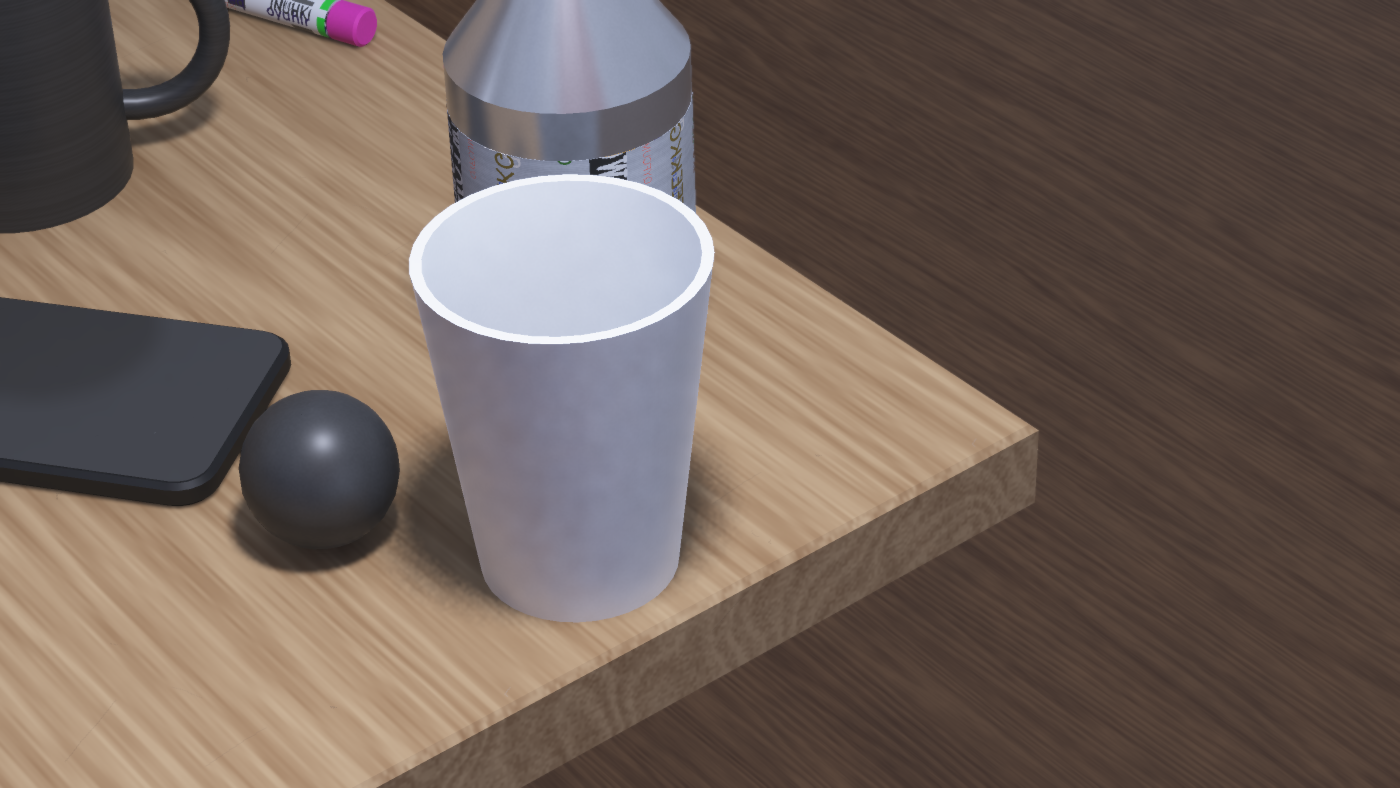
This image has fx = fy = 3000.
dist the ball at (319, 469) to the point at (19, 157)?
20.3cm
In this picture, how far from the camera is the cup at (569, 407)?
73.3cm
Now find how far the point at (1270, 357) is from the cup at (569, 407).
162.9cm
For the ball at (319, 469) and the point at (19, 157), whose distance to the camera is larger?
the point at (19, 157)
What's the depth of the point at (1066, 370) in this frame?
228.7cm
